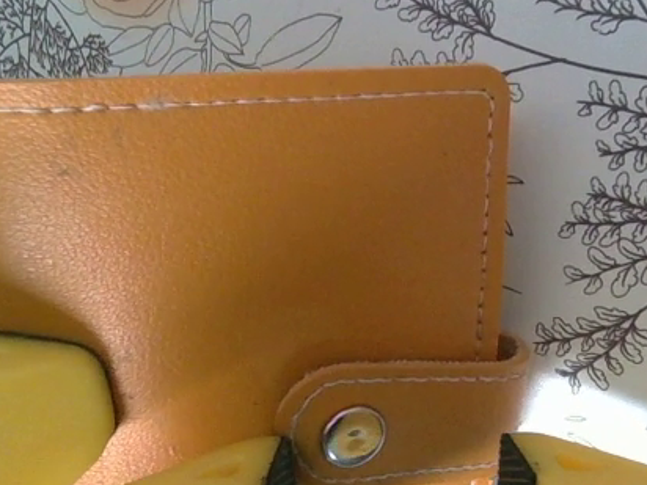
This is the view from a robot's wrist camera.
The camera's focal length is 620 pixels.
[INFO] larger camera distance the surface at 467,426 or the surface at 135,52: the surface at 135,52
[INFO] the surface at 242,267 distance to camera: 8.3 cm
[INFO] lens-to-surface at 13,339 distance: 8.4 cm
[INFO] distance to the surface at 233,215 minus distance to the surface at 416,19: -2.4 cm
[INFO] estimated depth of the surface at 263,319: 8.5 cm
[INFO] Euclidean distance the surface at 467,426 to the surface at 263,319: 3.4 cm
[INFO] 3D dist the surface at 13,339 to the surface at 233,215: 3.3 cm
